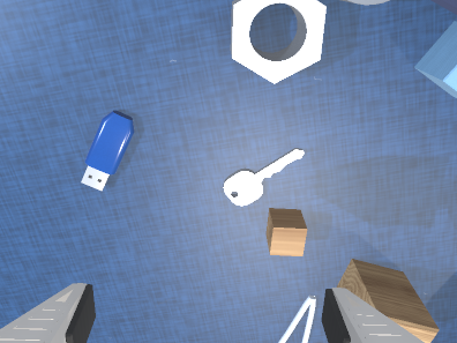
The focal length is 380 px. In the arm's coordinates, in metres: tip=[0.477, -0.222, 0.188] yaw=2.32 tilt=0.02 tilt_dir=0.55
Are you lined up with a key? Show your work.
Key: pixel (253, 180)
Going straight down, the gripper lands at: (212, 164)
Error right in the picture ≈ 0.022 m
Error up in the picture ≈ -0.007 m
Picture right, in the arm's axes = (cos(yaw), sin(yaw)) = (cos(2.32), sin(2.32)) = (-0.681, 0.732)
Picture up, in the arm's axes = (-sin(yaw), cos(yaw)) = (-0.732, -0.681)
Move = error right * picture right + error up * picture up = 0.022 * (-0.681, 0.732) + (-0.007) * (-0.732, -0.681) = (-0.010, 0.021) m
New position = tip + move = (0.477, -0.222) + (-0.010, 0.021) = (0.467, -0.201) m
Distance to move = sqrt((-0.010)^2 + 0.021^2) = 0.023 m
Lined up (within 0.02 m)? 0.023 >= 0.02, so no
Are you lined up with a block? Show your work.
Block: pixel (390, 297)
Going straight down, the gripper lands at: (212, 164)
Error right in the picture ≈ 0.097 m
Error up in the picture ≈ -0.063 m
Picture right, in the arm's axes = (cos(yaw), sin(yaw)) = (cos(2.32), sin(2.32)) = (-0.681, 0.732)
Picture up, in the arm's axes = (-sin(yaw), cos(yaw)) = (-0.732, -0.681)
Move = error right * picture right + error up * picture up = 0.097 * (-0.681, 0.732) + (-0.063) * (-0.732, -0.681) = (-0.020, 0.114) m
New position = tip + move = (0.477, -0.222) + (-0.020, 0.114) = (0.457, -0.108) m
Distance to move = sqrt((-0.020)^2 + 0.114^2) = 0.116 m
Lined up (within 0.02 m)? 0.116 >= 0.02, so no
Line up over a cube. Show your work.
Cube: pixel (286, 232)
Going straight down, the gripper lands at: (212, 164)
Error right in the picture ≈ 0.039 m
Error up in the picture ≈ -0.030 m
Picture right, in the arm's axes = (cos(yaw), sin(yaw)) = (cos(2.32), sin(2.32)) = (-0.681, 0.732)
Picture up, in the arm's axes = (-sin(yaw), cos(yaw)) = (-0.732, -0.681)
Move = error right * picture right + error up * picture up = 0.039 * (-0.681, 0.732) + (-0.030) * (-0.732, -0.681) = (-0.005, 0.049) m
New position = tip + move = (0.477, -0.222) + (-0.005, 0.049) = (0.472, -0.173) m
Distance to move = sqrt((-0.005)^2 + 0.049^2) = 0.049 m
Lined up already (within 0.02 m)? 0.049 >= 0.02, so no
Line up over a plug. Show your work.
Plug: pixel (107, 148)
Going straight down, the gripper lands at: (212, 164)
Error right in the picture ≈ -0.053 m
Error up in the picture ≈ 0.012 m
Picture right, in the arm's axes = (cos(yaw), sin(yaw)) = (cos(2.32), sin(2.32)) = (-0.681, 0.732)
Picture up, in the arm's axes = (-sin(yaw), cos(yaw)) = (-0.732, -0.681)
Move = error right * picture right + error up * picture up = -0.053 * (-0.681, 0.732) + 0.012 * (-0.732, -0.681) = (0.027, -0.047) m
New position = tip + move = (0.477, -0.222) + (0.027, -0.047) = (0.504, -0.269) m
Distance to move = sqrt(0.027^2 + (-0.047)^2) = 0.054 m
Lined up already (within 0.02 m)? 0.054 >= 0.02, so no
